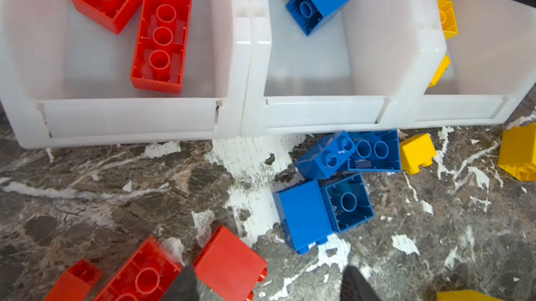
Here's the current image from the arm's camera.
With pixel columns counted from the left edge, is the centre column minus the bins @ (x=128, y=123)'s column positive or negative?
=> positive
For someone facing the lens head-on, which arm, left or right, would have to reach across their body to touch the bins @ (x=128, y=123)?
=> left
